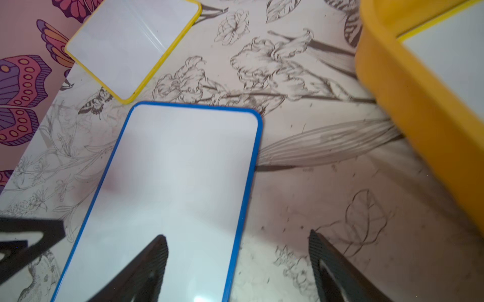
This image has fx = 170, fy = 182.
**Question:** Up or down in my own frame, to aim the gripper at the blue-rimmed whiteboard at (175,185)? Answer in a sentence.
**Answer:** In the tool frame, pointing straight at the blue-rimmed whiteboard at (175,185) requires the gripper to move down.

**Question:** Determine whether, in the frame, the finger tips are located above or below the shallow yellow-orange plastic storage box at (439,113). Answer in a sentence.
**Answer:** In the frame, the finger tips are below the shallow yellow-orange plastic storage box at (439,113).

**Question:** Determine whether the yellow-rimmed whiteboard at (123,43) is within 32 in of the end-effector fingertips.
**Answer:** yes

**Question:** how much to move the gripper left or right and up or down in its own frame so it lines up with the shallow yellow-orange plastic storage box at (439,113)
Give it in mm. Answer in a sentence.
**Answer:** To line the gripper up with the shallow yellow-orange plastic storage box at (439,113) in its own frame, it should move 122 mm right and 59 mm up.

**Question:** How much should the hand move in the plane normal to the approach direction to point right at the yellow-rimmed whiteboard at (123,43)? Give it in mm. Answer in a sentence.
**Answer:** The sideways and vertical offset from the gripper's axis to the yellow-rimmed whiteboard at (123,43) is 228 mm left and 111 mm up.

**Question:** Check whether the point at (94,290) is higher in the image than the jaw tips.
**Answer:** No.

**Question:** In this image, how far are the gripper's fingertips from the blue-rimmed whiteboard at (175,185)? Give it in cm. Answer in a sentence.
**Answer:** From the end effector fingertips to the blue-rimmed whiteboard at (175,185) it is 13.7 cm.

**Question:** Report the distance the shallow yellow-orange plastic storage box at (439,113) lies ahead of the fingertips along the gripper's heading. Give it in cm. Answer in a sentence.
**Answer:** Projected onto the approach axis, the distance from the fingertips to the shallow yellow-orange plastic storage box at (439,113) comes to 3.9 cm.

